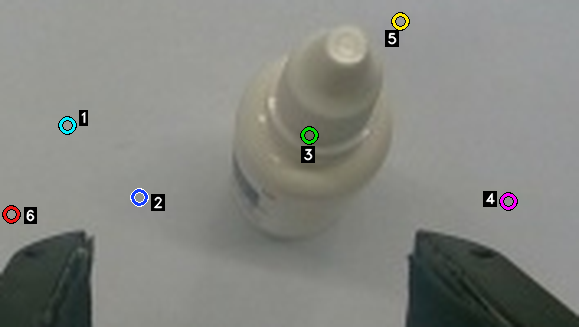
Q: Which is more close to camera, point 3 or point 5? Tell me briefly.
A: Going with point 3.
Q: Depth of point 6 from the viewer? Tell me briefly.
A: Around 181 mm.
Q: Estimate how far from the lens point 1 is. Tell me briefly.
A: Approximately 189 mm.
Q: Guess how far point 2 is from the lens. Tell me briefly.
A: Estimated at 186 mm.
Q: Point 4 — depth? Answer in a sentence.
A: That's 196 mm.
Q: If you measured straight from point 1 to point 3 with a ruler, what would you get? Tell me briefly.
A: Roughly 89 mm in a straight line.
